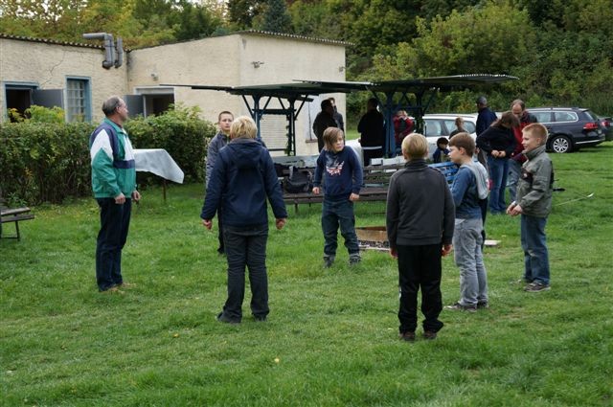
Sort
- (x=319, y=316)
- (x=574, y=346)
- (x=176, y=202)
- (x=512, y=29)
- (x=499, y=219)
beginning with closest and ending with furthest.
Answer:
(x=574, y=346), (x=319, y=316), (x=499, y=219), (x=176, y=202), (x=512, y=29)

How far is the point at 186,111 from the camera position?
19.8 metres

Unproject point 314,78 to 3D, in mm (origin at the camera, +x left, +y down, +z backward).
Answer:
(-256, -3947, -25812)

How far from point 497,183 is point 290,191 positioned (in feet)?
11.6

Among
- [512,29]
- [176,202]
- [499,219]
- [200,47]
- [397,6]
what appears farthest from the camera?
[397,6]

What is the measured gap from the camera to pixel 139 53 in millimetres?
24547

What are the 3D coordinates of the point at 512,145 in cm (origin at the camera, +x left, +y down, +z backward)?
(-335, -95, -1333)

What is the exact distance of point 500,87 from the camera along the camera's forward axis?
4216 cm

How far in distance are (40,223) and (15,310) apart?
5667mm

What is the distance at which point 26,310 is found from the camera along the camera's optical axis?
800cm

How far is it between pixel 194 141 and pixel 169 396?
1451cm

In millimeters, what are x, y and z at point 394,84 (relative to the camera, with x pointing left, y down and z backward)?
(-1702, -2307, -15938)

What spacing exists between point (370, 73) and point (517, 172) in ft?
120

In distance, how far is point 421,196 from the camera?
6223 mm

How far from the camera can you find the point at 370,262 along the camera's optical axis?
9.66 meters

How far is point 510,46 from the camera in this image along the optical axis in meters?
43.6

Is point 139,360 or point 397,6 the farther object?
point 397,6

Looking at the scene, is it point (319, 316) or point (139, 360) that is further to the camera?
point (319, 316)

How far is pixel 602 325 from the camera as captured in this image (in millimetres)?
6395

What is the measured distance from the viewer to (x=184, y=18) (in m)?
56.7

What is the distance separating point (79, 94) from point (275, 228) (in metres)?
12.3

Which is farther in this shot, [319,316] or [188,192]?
[188,192]

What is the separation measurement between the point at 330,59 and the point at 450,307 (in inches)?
788
